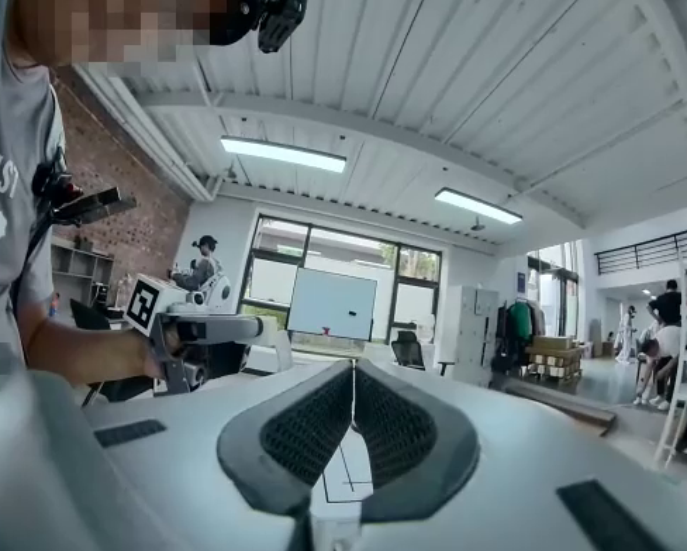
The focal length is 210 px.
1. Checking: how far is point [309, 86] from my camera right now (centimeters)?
It's roughly 133.3 cm from the lens.
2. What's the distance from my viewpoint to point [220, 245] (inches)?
125.9 in from the camera.
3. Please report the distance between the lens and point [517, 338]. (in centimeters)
Approximately 339.4 cm.
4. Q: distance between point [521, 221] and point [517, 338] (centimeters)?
That's roughly 226.9 cm.
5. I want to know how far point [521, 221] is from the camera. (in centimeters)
Close to 271.8 cm.
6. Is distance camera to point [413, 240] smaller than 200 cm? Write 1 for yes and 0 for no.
0
